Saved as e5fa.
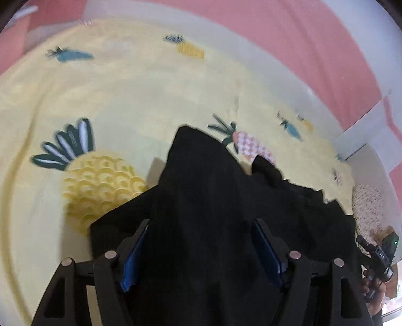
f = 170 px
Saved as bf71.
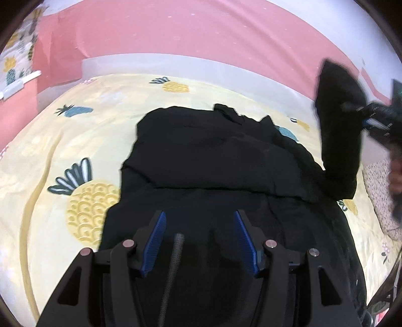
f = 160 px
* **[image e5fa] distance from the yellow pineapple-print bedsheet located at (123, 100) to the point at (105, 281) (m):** 0.287
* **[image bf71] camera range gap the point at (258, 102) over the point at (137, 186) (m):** 0.515
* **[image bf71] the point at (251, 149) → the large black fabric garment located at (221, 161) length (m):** 0.064
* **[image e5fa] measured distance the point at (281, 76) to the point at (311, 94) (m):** 0.220
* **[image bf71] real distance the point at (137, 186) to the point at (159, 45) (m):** 0.730
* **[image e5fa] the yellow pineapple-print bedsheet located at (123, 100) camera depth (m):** 0.261
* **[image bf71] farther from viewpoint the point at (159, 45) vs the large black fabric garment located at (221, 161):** point at (159, 45)
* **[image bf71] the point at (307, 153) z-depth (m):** 0.398
